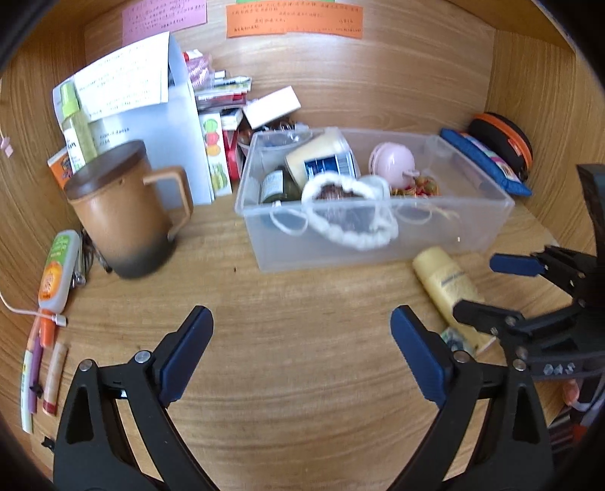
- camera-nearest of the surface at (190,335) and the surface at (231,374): the surface at (190,335)
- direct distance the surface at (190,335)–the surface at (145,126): 0.25 m
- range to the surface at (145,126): 0.20 m
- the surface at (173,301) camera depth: 0.18 m
